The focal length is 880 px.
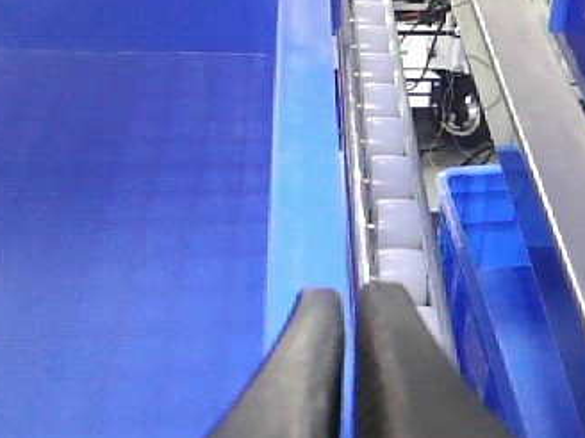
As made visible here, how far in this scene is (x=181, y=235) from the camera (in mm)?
401

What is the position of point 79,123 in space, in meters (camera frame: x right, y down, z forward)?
(-0.110, -0.050, 0.463)

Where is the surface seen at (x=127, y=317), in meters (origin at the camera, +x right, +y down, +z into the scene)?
(-0.066, 0.039, 0.365)

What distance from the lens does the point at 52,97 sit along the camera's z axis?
0.481 metres

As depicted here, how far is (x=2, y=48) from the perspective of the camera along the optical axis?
1.692ft

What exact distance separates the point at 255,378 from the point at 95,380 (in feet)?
0.851

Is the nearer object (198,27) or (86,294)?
(86,294)

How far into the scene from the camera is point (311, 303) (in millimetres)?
110

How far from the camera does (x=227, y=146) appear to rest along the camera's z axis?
446 mm

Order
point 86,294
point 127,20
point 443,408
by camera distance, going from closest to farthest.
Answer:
point 443,408 < point 86,294 < point 127,20

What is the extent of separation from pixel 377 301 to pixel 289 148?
3.67 inches

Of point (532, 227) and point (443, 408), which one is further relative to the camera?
point (532, 227)

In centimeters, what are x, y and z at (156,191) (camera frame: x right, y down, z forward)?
(-6.4, -1.3, 42.4)

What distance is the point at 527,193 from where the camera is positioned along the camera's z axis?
1.347 ft

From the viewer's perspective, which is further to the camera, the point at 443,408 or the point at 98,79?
the point at 98,79

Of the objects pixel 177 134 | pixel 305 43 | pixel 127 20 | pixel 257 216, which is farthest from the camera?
pixel 127 20

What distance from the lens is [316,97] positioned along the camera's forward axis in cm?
21.6

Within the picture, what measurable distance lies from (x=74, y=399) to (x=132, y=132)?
165mm

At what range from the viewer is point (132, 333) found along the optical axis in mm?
358

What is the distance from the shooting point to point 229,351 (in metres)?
0.349

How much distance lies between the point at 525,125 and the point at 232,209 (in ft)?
0.506

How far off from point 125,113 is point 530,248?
22.1 centimetres

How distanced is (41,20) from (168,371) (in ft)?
0.830
